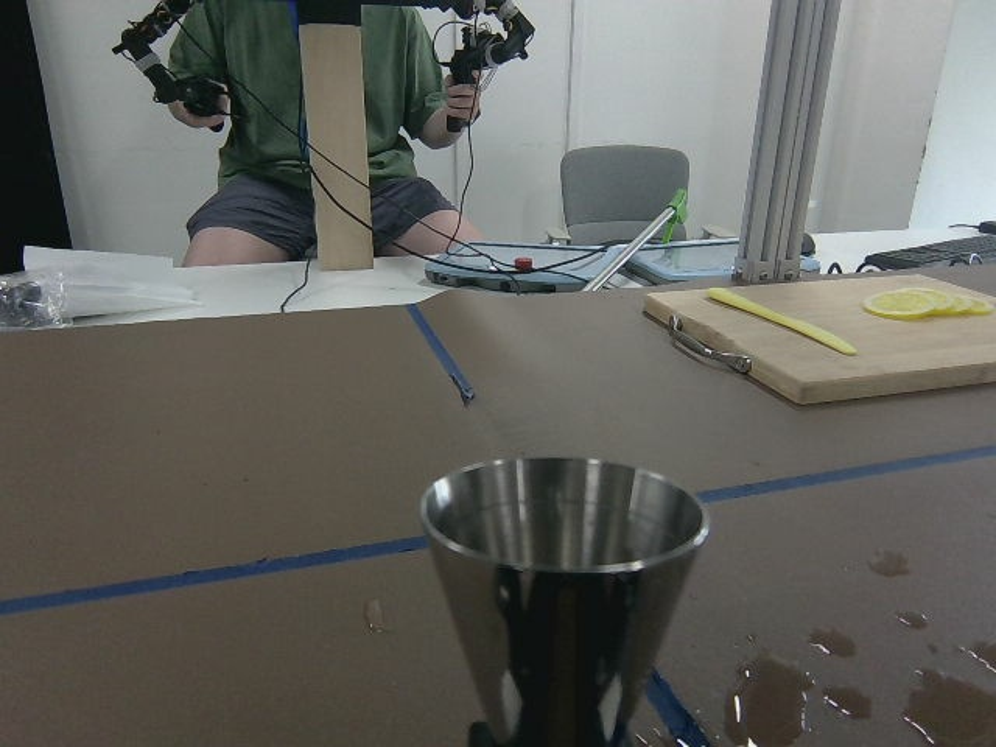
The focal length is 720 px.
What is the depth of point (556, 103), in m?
2.594
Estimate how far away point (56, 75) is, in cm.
211.2
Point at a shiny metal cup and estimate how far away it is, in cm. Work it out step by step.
Pixel: (579, 584)
Edge pixels: (448, 602), (676, 602)
Span in pixels = 676 - 448 = 228 px
Physical span ≈ 5.4 cm
Distance from the camera = focal length · physical span / span in pixels = 720 · 5.4 / 228 = 17.1 cm
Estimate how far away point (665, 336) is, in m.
0.620
